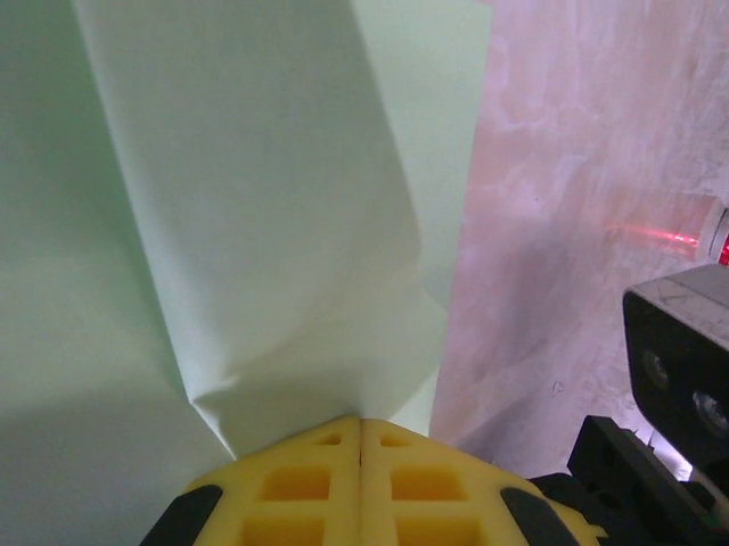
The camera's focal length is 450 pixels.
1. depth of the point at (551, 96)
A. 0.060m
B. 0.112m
B
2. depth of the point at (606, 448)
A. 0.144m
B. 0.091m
A
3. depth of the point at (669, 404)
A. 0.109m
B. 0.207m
A
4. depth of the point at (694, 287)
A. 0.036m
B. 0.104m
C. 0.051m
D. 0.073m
B
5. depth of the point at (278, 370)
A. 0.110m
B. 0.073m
B
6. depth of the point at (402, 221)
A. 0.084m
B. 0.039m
A
